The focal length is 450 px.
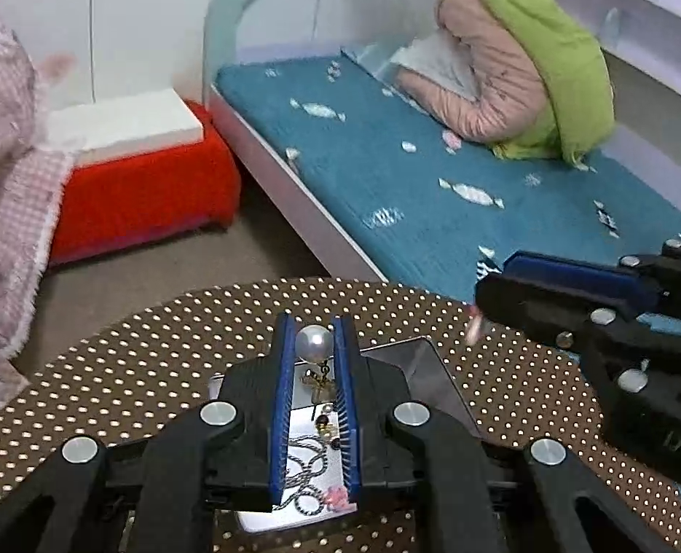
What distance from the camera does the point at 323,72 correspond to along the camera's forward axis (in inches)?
56.08

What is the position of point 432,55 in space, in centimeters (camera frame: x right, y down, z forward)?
(30.6, -70.2, 129.3)

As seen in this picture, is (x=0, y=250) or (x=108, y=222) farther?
(x=108, y=222)

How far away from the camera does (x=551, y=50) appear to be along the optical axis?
1.076m

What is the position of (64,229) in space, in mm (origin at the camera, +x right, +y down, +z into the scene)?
(-737, -107, 1030)

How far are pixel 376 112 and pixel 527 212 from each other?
550mm

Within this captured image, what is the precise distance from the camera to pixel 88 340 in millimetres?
305

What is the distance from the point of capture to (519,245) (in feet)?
3.153

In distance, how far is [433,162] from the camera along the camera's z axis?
1.150 metres

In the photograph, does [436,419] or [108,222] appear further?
[108,222]

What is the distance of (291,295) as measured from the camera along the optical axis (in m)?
0.381

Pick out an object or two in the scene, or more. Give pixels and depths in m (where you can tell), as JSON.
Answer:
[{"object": "red stool", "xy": [144, 183], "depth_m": 1.105}, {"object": "silvery chain", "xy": [308, 472]}, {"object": "pearl earring", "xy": [314, 343], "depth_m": 0.128}, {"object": "open jewelry box", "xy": [421, 373], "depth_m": 0.279}, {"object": "teal mattress", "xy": [384, 183], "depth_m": 1.030}]

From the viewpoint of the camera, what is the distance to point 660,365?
0.089 metres

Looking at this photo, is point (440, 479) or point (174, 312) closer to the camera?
point (440, 479)

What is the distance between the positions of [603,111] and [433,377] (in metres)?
1.287

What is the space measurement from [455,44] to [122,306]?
128.2cm

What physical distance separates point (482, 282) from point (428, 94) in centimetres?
131.5

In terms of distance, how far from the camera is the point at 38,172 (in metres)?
0.904
